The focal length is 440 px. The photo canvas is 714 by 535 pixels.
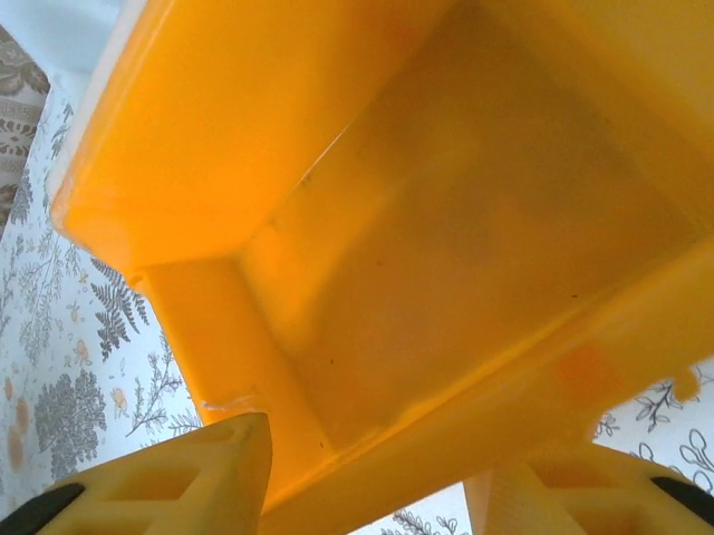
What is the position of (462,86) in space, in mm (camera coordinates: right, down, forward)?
(33, -58, 138)

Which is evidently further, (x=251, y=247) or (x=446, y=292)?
(x=251, y=247)

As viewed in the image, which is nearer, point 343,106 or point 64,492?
point 64,492

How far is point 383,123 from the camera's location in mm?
155

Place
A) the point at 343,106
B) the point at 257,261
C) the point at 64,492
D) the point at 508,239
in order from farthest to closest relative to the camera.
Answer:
the point at 257,261 → the point at 343,106 → the point at 508,239 → the point at 64,492

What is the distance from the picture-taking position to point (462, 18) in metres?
0.137

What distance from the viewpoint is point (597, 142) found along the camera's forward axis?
118 mm

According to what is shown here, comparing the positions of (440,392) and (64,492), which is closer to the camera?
(64,492)

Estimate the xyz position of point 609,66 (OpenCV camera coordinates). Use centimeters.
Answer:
(6.7, -5.4, 11.5)

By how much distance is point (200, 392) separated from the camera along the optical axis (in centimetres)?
14.5

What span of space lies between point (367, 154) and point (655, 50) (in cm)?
8.9

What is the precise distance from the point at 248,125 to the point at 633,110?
10.9cm

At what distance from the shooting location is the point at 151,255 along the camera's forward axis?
0.159 metres

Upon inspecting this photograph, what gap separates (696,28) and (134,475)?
152mm

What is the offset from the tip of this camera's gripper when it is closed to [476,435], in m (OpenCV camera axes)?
(0.019, -0.006, -0.018)

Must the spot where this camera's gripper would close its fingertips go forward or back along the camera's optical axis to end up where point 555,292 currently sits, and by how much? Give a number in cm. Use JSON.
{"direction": "forward", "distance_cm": 3.1}

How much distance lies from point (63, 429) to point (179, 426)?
16.2 cm

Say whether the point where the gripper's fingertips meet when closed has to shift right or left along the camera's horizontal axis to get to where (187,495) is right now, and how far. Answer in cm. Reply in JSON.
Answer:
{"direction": "left", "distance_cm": 2.5}

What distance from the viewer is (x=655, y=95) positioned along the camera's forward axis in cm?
11.0

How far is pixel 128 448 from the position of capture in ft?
0.889

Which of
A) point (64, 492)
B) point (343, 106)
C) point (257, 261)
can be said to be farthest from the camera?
point (257, 261)

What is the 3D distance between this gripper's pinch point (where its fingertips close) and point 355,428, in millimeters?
75

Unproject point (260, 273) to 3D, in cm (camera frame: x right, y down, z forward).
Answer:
(-4.3, 0.3, 18.9)

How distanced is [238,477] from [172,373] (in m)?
0.192

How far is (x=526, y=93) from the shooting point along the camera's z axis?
5.02 inches

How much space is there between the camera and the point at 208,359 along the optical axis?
0.154 meters
